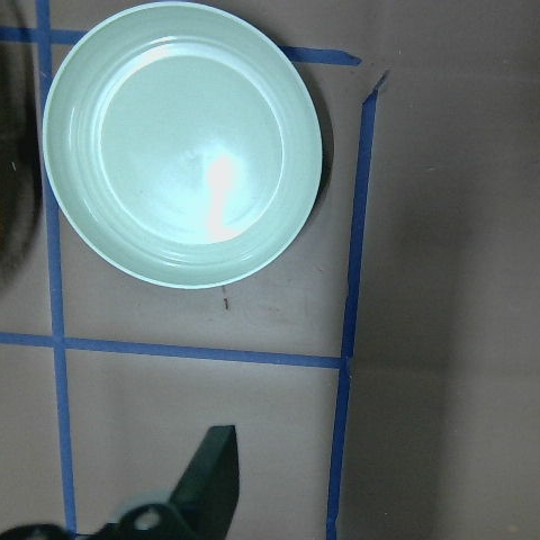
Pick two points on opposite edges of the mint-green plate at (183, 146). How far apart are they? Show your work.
Physical span ≈ 19.8 cm
Opposite edges: (43, 145), (321, 145)
Span in pixels = 321 - 43 = 278 px
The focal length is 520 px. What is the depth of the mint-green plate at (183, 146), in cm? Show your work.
Depth = focal length * physical span / span in pixels = 520 * 19.8 / 278 = 37.0 cm
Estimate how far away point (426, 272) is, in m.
0.418
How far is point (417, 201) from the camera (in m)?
0.404
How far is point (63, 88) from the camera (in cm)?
36.6
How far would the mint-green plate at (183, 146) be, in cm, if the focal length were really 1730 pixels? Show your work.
Depth = focal length * physical span / span in pixels = 1730 * 19.8 / 278 = 123.2 cm
